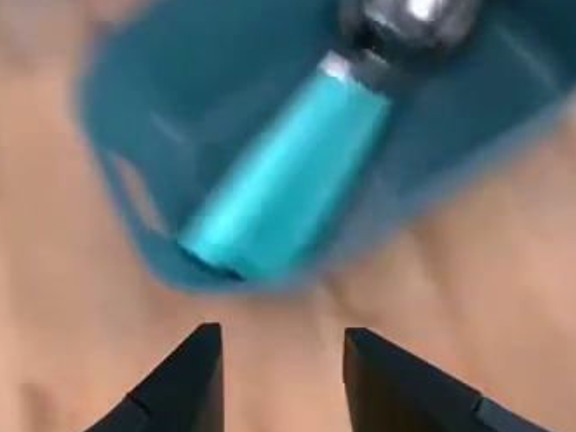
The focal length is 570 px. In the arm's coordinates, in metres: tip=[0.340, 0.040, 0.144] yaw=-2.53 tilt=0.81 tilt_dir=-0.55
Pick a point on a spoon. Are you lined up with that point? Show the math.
Spoon: at (251, 234)
Spot straight below the gripper: (406, 413)
Offset right in the image ≈ -0.050 m
Offset up in the image ≈ 0.071 m
Image right, in the arm's axes = (cos(yaw), sin(yaw)) = (cos(-2.53), sin(-2.53)) = (-0.819, -0.574)
Image up, in the arm's axes = (-sin(yaw), cos(yaw)) = (0.574, -0.819)
Move = offset right × image right + offset up × image up = -0.050 × (-0.819, -0.574) + 0.071 × (0.574, -0.819) = (0.082, -0.029) m
Target = tip + move = (0.340, 0.040) + (0.082, -0.029) = (0.422, 0.011) m
Distance to move = √(0.082² + (-0.029)²) = 0.087 m
Lined up (within 0.02 m)? 0.087 ≥ 0.02, so no
